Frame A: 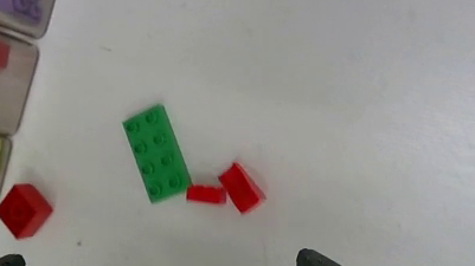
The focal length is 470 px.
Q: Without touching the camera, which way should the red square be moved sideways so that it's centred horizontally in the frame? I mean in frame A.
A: right
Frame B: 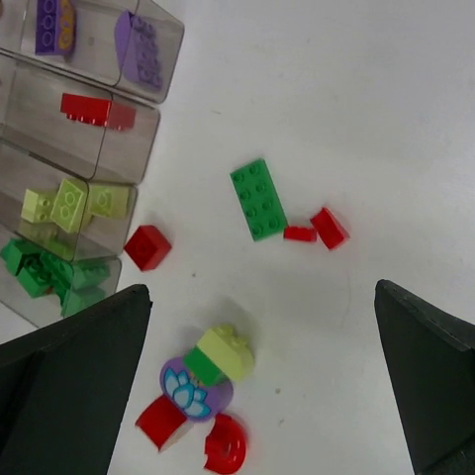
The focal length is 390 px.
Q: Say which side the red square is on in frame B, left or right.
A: left
